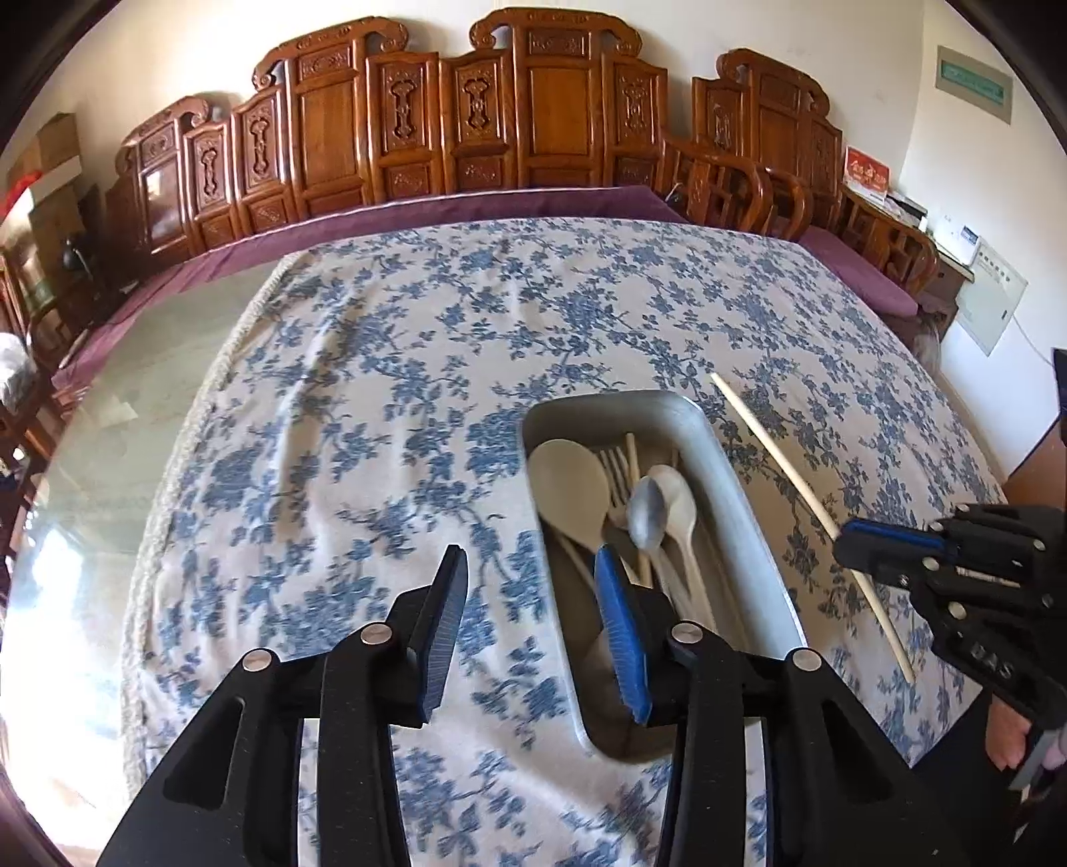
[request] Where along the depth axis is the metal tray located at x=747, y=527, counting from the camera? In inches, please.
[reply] 8.3 in or so.
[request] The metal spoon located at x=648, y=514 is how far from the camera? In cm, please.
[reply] I'd say 22.9 cm.
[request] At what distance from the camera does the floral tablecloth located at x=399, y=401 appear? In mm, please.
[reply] Around 331 mm.
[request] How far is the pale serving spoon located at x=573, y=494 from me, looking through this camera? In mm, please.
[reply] I'd say 249 mm.
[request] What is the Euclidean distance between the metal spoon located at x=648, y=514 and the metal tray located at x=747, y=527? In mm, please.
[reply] Roughly 60 mm in a straight line.
